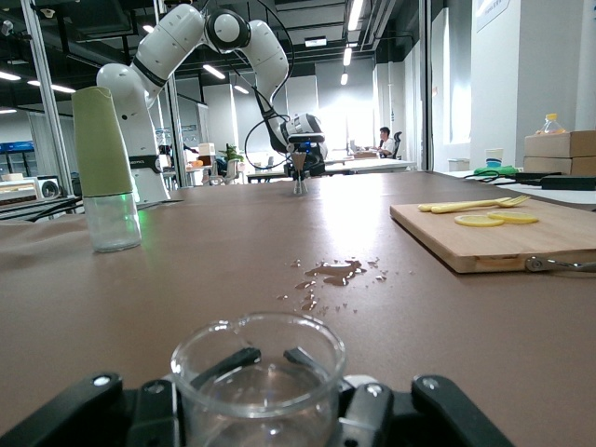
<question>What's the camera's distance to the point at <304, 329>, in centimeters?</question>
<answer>16.5 centimeters, roughly.</answer>
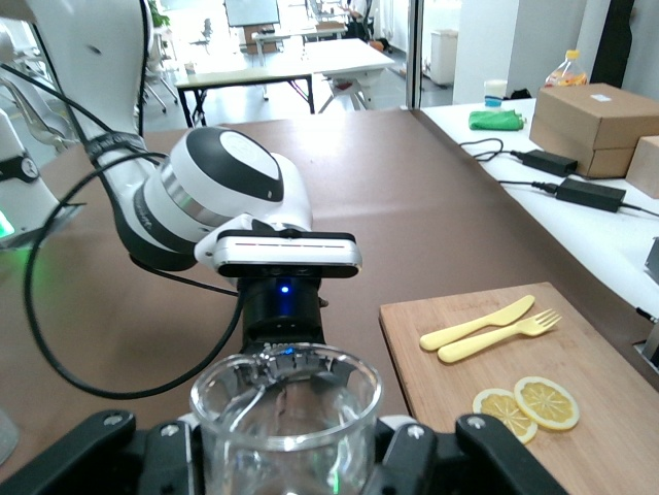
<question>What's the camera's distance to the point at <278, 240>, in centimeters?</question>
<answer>27.6 centimeters, roughly.</answer>
